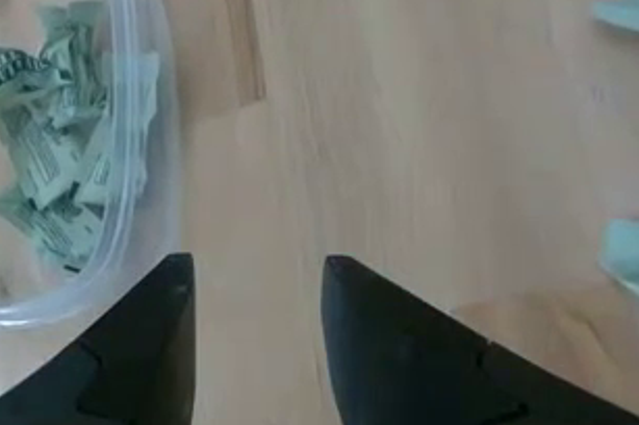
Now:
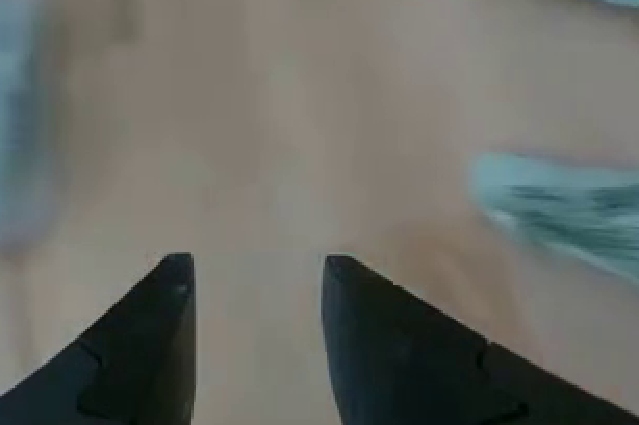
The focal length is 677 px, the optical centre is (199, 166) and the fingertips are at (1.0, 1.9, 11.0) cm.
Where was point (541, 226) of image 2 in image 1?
out of view
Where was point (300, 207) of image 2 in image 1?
[427, 270]
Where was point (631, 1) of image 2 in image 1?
out of view
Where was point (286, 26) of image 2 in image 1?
[412, 92]
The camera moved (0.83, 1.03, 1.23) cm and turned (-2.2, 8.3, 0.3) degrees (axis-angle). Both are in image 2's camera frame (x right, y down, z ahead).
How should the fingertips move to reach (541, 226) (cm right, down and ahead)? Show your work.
Same point in image 1: out of view, so can't triangulate
Depth by eye ≈ 16.0 cm
Right of the camera = (x − centre x) × depth ÷ focal length = (541 − 199) × 16.0 ÷ 677 = 8.1 cm
Down from the camera = (y − centre y) × depth ÷ focal length = (226 − 166) × 16.0 ÷ 677 = 1.4 cm
From the fingertips = (right, down, depth) − fingertips = (8.1, 1.4, 16.0) − (1.0, 1.9, 11.0) = (7.1, -0.5, 5.0) cm
Would the fingertips close on that exact spot? no
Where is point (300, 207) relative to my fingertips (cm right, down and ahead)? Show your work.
Same point in image 1: (427, 270)
Lens distortion: small
Without the rotation = (427, 270) rotated by (2.2, -8.3, -0.3) degrees = (322, 239)
Parallax in y = 239 − 207 = 32 px
Pixels from centre = 239 − 166 = 73 px
Depth = (focal length × move down − pixels from centre × move ahead) ÷ parallax = (677 × 1.03 − 73 × 1.23) ÷ 32 = (697.31 − 89.79) ÷ 32 = 607.52 ÷ 32 = 19.0 cm
Right of the camera = (x − centre x) × depth ÷ focal length = (300 − 199) × 19.0 ÷ 677 = 2.8 cm
Down from the camera = (y − centre y) × depth ÷ focal length = (207 − 166) × 19.0 ÷ 677 = 1.2 cm
From the fingertips = (right, down, depth) − fingertips = (2.8, 1.2, 19.0) − (1.0, 1.9, 11.0) = (1.8, -0.7, 8.0) cm
Would the fingertips close on that exact spot? no
